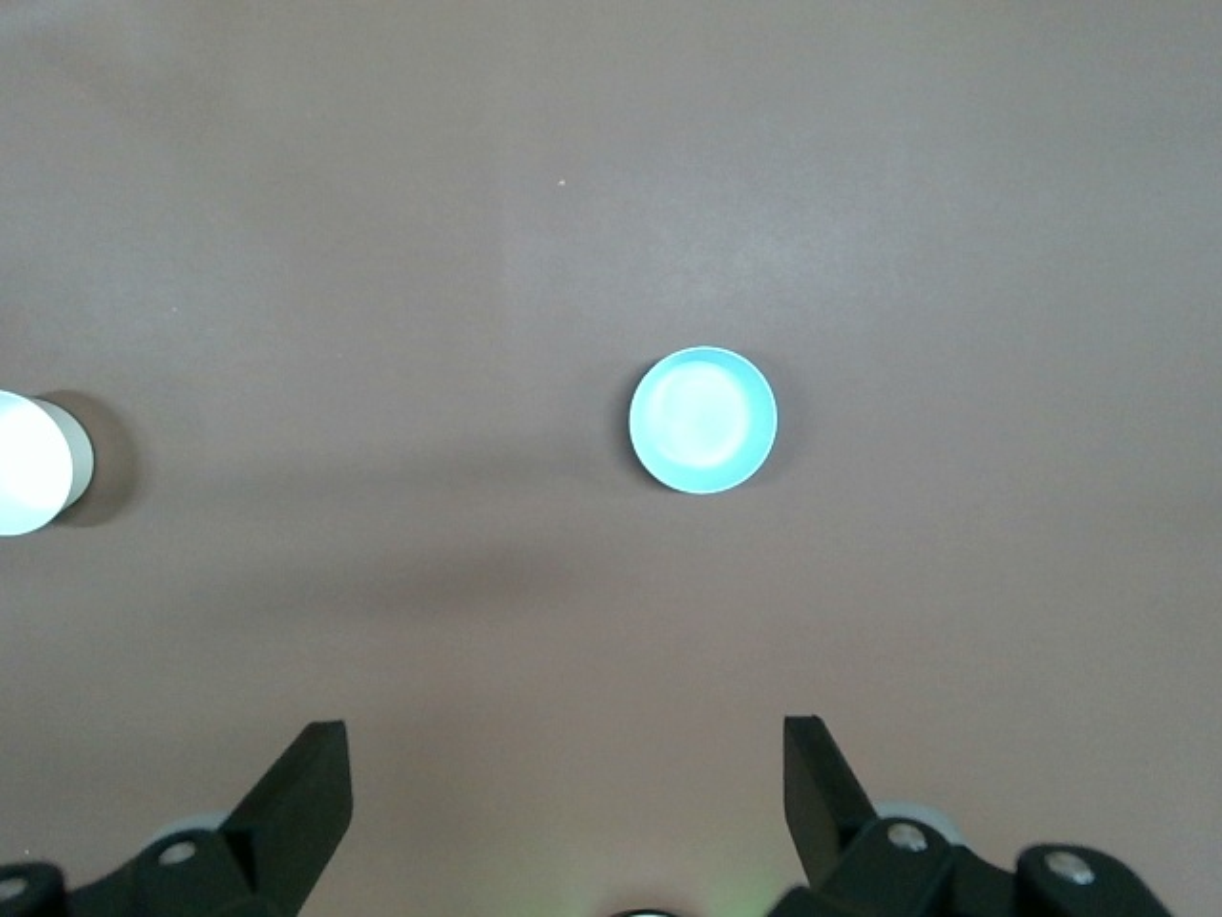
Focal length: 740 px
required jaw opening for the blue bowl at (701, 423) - 12 cm
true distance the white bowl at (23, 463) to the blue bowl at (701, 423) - 57 cm
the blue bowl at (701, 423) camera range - 63 cm
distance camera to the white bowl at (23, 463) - 62 cm
